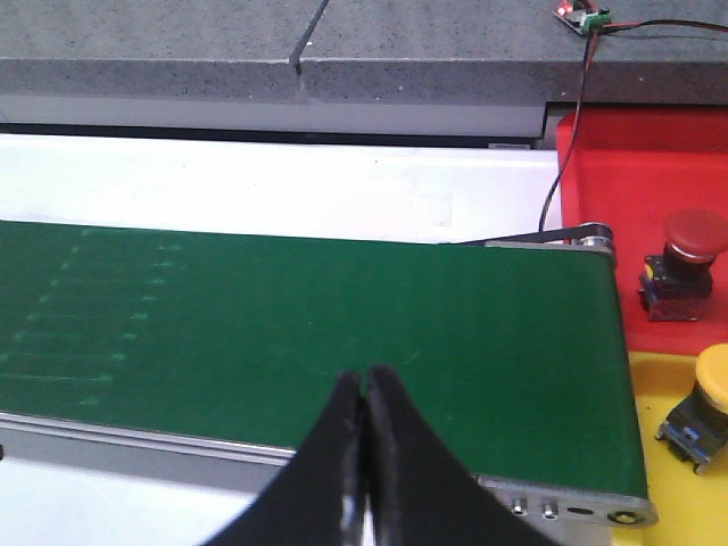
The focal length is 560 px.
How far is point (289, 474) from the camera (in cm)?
7.5
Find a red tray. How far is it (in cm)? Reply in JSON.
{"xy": [645, 164], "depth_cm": 49.3}
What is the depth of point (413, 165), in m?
0.54
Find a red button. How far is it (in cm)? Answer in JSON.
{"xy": [696, 232], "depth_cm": 33.7}
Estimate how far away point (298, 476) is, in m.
0.07
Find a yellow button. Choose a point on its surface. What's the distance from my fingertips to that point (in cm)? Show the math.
Where the fingertips would meet: at (374, 413), depth: about 11.7 cm
Yellow button: at (711, 366), depth: about 28.0 cm
Forward = object depth - fingertip depth = 28.0 - 11.7 = 16.3 cm
Right of the fingertips: about 17.1 cm
Down from the fingertips: about 2.1 cm
Total distance = sqrt(forward^2 + right^2 + down^2) = sqrt(16.3^2 + 17.1^2 + 2.1^2) = 23.7 cm
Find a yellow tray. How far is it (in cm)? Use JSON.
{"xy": [691, 501], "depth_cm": 30.9}
